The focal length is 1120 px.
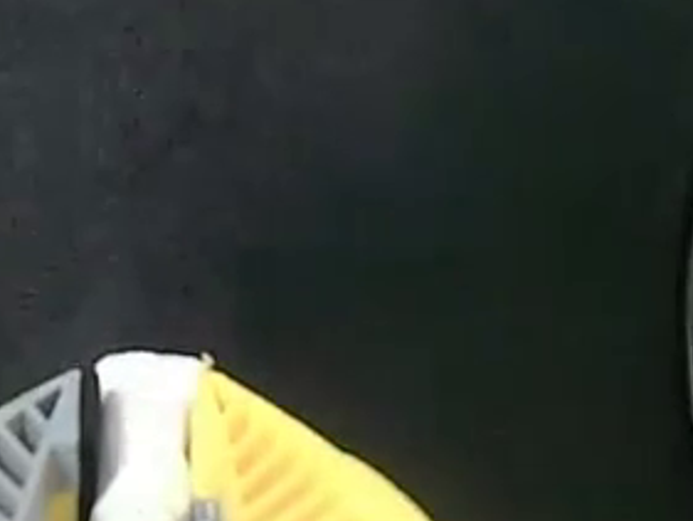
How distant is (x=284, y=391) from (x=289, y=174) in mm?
36

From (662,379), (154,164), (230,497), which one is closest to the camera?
(230,497)

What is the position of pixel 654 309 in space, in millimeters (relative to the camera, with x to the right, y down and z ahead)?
(52, 8, 204)

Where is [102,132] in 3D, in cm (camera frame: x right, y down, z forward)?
(-4.0, -2.1, 18.0)

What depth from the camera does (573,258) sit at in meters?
0.200

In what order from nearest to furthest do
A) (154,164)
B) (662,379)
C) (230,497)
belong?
(230,497), (154,164), (662,379)

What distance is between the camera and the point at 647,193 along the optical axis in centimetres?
20.4

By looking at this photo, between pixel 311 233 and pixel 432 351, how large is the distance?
29mm

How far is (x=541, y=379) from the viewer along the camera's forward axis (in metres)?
0.198

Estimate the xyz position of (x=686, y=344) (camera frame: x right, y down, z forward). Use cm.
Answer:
(5.7, 1.4, 20.5)

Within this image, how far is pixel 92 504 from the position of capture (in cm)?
11.8

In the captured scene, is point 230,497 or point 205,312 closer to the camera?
point 230,497

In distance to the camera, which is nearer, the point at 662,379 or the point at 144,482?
the point at 144,482

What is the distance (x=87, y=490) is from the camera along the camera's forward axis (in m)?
0.118

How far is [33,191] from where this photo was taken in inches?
6.97

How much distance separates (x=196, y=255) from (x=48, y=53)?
4.1 centimetres

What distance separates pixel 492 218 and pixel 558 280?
0.015 m

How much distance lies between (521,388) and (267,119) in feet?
0.205

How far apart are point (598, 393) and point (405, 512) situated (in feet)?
0.322

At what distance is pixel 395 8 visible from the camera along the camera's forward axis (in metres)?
0.194

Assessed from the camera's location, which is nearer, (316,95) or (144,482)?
(144,482)

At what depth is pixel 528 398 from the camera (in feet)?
0.648

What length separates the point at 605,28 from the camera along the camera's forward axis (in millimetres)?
204
